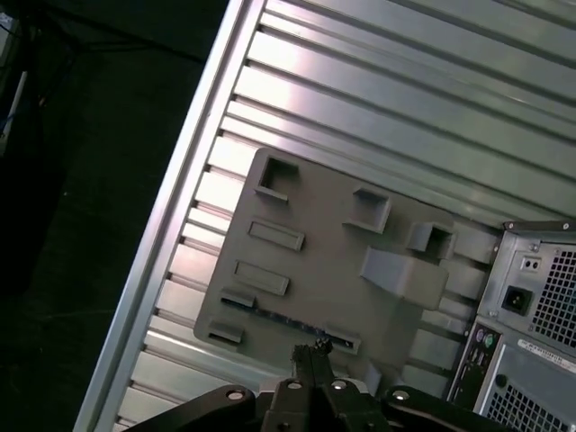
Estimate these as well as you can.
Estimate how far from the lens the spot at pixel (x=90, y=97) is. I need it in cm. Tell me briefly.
From the lens, the spot at pixel (x=90, y=97) is about 117.6 centimeters away.
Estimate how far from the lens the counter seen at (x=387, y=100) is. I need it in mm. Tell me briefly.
Relative to the camera, the counter seen at (x=387, y=100) sits at a depth of 375 millimeters.
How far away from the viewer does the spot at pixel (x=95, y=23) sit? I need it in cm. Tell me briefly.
The range from the camera to the spot at pixel (x=95, y=23) is 98.5 centimeters.
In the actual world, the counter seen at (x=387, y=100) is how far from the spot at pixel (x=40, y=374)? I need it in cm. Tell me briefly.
Going straight from the counter seen at (x=387, y=100) to the spot at pixel (x=40, y=374) covers 134.8 centimeters.
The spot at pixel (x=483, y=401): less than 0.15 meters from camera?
no
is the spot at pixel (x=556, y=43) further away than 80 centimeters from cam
no
